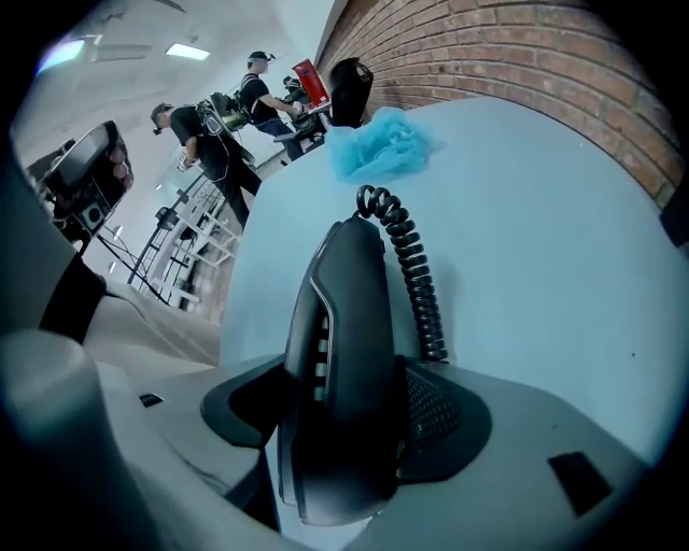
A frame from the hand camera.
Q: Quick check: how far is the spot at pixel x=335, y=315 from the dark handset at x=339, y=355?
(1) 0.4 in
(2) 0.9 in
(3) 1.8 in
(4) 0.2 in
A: 2
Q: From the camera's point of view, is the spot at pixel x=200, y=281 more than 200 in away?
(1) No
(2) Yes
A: 1
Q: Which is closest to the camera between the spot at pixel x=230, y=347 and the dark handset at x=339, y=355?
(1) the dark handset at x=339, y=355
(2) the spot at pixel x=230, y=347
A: 1
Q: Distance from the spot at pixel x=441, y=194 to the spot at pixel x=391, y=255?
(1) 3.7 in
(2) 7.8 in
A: 1
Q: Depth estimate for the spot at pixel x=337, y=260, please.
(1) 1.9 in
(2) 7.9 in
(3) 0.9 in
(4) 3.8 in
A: 4
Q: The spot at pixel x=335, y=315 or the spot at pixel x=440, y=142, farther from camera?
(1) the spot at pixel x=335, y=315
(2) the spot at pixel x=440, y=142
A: 2
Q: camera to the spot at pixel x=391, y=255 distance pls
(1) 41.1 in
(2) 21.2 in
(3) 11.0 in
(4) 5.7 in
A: 4
